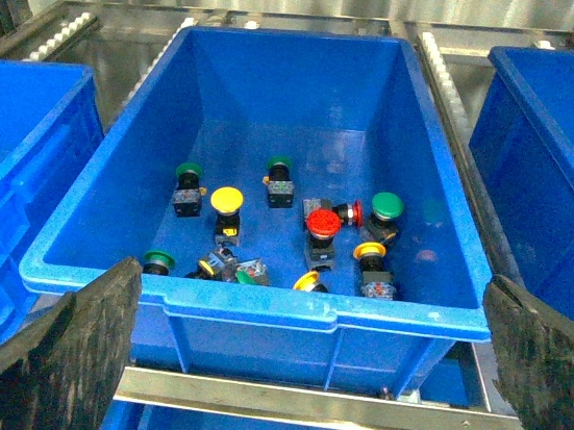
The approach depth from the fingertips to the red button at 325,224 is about thirty-three centimetres.
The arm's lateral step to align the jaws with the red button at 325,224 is five centimetres right.
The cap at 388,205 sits forty-three centimetres from the gripper's fingertips.
